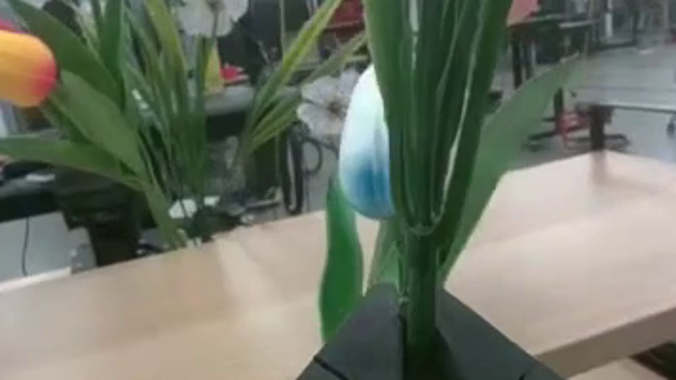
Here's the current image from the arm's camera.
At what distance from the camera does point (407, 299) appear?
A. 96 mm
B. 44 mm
A
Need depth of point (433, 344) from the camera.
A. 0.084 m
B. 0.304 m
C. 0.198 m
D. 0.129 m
A
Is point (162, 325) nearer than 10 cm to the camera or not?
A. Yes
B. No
B
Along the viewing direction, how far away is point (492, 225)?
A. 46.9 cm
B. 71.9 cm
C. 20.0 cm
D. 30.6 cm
D
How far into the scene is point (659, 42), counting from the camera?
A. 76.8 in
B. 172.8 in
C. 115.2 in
B
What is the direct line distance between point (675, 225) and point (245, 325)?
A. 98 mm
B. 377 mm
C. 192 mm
C
